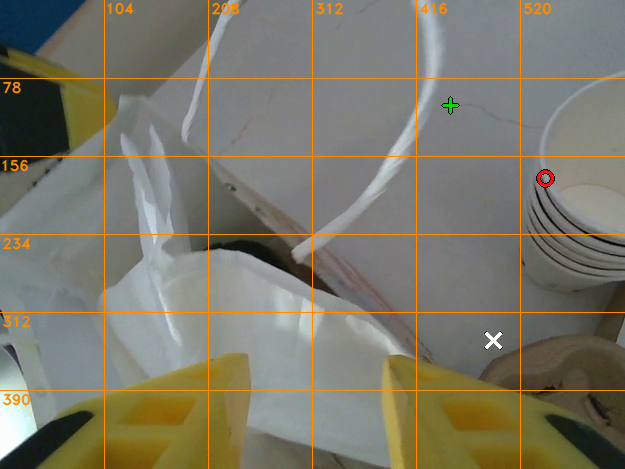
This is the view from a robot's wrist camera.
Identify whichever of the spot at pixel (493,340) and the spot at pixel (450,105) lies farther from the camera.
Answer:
the spot at pixel (450,105)
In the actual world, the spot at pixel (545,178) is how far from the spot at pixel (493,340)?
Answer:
approximately 19.9 cm
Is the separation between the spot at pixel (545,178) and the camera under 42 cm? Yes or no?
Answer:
yes
